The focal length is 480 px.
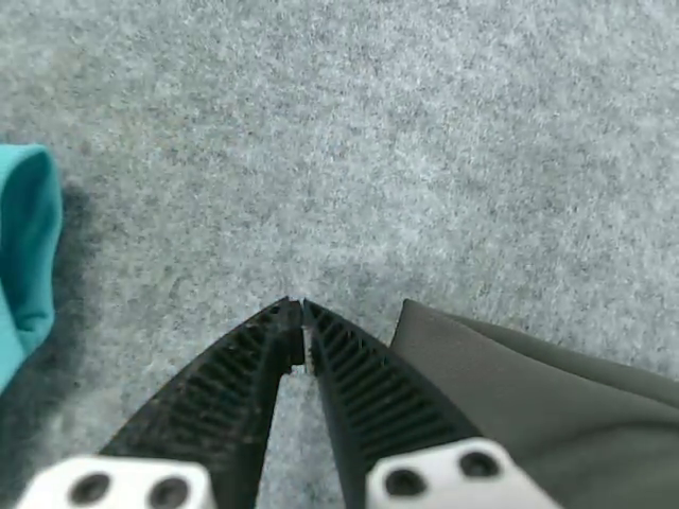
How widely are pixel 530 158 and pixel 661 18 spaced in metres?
0.090

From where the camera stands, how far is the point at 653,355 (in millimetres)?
186

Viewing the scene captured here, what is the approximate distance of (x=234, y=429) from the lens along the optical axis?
8.7 centimetres

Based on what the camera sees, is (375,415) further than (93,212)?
No

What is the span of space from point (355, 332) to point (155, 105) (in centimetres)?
9.9

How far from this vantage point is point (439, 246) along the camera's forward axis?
17.0 cm

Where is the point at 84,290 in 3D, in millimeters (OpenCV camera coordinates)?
(-75, 13, 146)

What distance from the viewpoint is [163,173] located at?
15.3cm

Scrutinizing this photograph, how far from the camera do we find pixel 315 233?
16.2cm

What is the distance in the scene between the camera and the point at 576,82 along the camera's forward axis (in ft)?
0.614

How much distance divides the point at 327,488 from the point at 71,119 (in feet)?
0.464

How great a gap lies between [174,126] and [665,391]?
0.191 meters

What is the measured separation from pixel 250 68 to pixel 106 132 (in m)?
0.051

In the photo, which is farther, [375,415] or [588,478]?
[588,478]

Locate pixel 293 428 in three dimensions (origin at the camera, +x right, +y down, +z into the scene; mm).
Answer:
(-13, 58, 155)

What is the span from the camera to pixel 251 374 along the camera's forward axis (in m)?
0.102

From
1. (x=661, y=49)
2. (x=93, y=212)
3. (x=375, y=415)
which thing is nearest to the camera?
(x=375, y=415)

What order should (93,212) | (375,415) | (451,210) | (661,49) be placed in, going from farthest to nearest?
(661,49) > (451,210) > (93,212) > (375,415)

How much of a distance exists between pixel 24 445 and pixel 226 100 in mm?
121

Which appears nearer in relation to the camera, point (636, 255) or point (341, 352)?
point (341, 352)

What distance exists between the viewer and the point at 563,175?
0.600ft

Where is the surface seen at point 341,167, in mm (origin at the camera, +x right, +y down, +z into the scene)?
(2, -28, 165)

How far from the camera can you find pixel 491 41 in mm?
180
